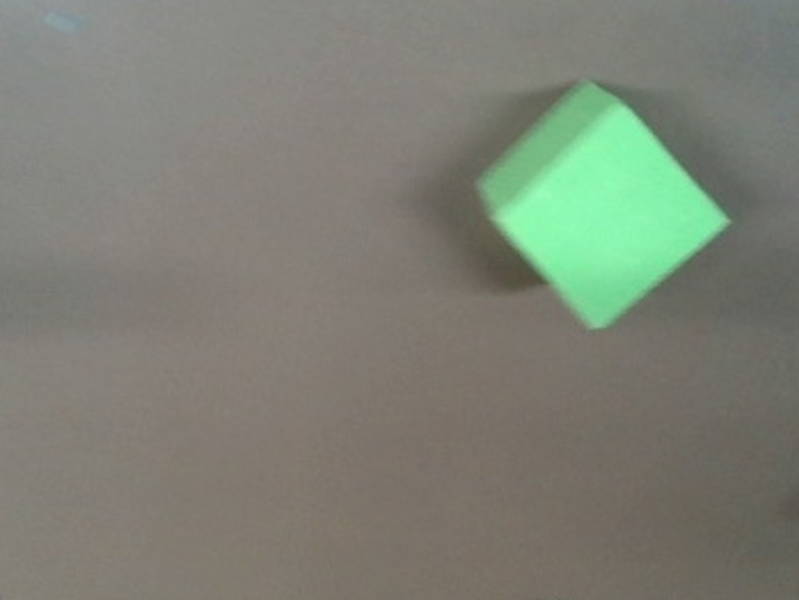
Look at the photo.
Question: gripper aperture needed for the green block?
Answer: Roughly 6.0 cm.

